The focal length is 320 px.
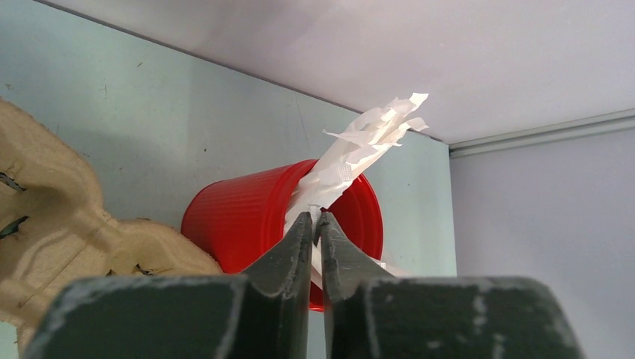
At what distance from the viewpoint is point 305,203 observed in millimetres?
181

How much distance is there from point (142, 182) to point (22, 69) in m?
0.113

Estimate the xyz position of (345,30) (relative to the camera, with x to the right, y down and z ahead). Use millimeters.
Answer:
(24, -139, 296)

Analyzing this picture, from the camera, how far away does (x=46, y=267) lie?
0.177 metres

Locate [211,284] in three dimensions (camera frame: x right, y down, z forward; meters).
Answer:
(-0.011, 0.011, 0.033)

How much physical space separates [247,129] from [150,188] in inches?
4.79

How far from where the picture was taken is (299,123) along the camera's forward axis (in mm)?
415

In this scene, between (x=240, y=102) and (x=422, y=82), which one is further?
(x=422, y=82)

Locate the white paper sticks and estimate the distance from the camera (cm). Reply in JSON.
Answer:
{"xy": [359, 146], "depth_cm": 16.5}

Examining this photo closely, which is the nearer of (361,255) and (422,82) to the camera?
(361,255)

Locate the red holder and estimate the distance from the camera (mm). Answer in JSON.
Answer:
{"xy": [239, 217], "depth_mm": 228}

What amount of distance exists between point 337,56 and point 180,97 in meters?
0.166

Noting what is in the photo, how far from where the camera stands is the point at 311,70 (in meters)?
0.372

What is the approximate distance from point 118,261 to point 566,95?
0.591m

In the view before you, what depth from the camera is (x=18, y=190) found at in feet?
0.665

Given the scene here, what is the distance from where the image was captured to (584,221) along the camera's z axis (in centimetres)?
58.3

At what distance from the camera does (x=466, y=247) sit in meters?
0.730

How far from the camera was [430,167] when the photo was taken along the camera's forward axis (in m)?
0.646

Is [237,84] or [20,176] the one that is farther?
[237,84]
